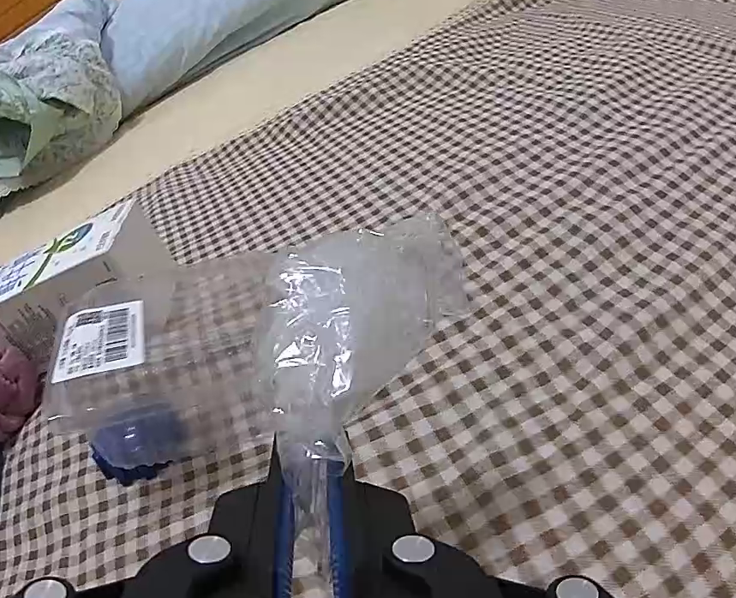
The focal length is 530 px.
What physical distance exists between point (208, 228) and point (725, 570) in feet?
1.41

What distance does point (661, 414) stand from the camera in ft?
0.60

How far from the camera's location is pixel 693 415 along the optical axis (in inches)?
6.94

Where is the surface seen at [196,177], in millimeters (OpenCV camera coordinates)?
(-186, -135, 547)

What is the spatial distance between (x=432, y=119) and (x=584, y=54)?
0.593 feet

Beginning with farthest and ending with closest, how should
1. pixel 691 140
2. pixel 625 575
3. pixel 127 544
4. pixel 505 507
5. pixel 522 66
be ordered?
pixel 522 66
pixel 691 140
pixel 127 544
pixel 505 507
pixel 625 575

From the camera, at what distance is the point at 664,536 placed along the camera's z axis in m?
0.15

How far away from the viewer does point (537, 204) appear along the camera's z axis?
312mm

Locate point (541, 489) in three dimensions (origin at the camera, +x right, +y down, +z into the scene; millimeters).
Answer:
(66, 70, 181)

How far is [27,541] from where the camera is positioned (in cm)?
22.8

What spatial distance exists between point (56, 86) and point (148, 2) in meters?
0.37

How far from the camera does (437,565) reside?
0.07m

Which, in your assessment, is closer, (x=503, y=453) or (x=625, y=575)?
(x=625, y=575)

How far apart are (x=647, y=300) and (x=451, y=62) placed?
0.41 m

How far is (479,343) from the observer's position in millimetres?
249

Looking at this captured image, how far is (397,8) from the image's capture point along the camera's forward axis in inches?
33.65

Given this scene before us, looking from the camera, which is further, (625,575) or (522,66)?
(522,66)

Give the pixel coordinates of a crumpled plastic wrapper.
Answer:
(350, 329)
